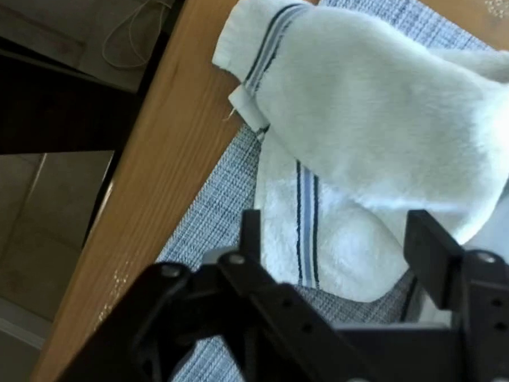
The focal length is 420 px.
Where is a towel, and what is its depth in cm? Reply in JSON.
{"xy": [376, 104], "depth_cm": 27.8}
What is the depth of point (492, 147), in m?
0.250
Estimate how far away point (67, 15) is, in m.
0.964
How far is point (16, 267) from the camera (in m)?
1.063
